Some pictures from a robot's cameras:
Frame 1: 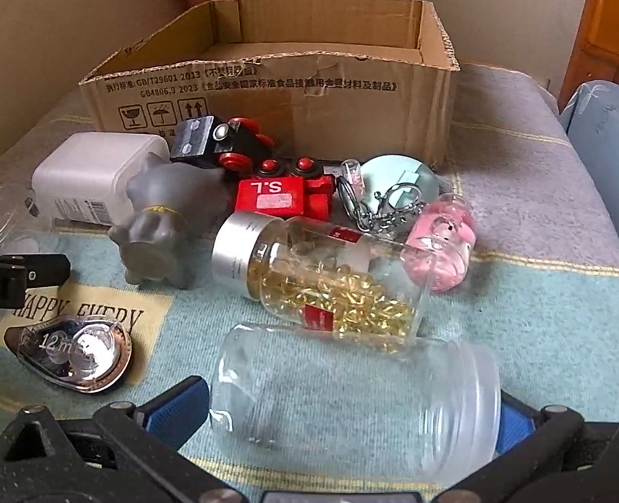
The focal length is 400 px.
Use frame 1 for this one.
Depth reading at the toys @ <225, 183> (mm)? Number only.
223
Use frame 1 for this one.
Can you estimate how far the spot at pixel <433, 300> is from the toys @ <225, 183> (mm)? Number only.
129
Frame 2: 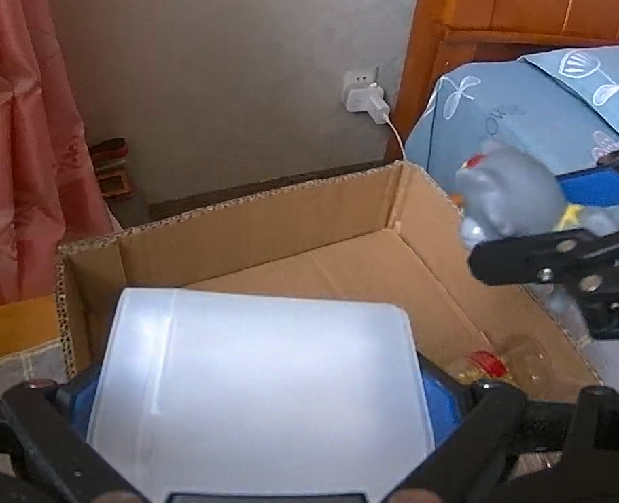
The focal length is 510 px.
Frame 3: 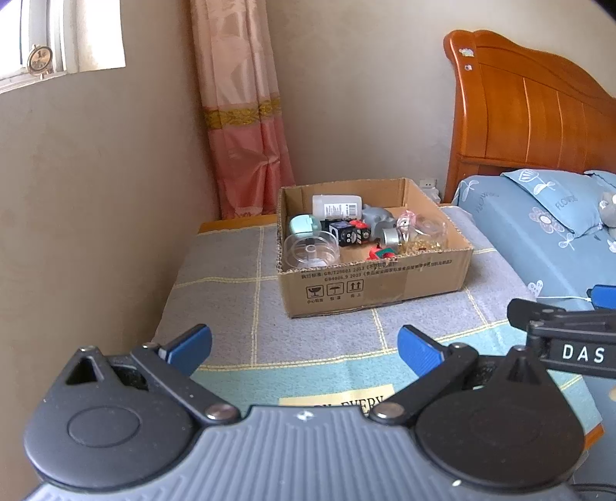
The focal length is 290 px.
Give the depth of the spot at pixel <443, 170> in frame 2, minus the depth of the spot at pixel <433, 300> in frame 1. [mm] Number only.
775
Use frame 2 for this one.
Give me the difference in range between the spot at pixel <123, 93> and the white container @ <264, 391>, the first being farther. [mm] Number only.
773
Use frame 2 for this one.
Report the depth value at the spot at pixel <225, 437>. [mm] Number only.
101
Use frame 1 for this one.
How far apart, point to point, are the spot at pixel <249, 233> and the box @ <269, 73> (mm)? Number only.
111
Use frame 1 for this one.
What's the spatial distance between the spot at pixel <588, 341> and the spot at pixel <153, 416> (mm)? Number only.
201
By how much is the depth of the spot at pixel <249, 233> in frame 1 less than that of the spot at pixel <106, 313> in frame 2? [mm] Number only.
139
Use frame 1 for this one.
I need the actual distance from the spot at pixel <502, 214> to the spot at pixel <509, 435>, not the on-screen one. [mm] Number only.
176
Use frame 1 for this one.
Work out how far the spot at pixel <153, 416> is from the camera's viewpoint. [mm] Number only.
92
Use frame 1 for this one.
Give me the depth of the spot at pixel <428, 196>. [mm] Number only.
224
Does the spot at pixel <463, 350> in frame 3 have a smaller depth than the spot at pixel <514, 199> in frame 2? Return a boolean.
True
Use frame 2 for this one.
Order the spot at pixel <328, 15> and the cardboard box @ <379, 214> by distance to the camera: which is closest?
cardboard box @ <379, 214>
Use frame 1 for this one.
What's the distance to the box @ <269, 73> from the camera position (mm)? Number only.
225
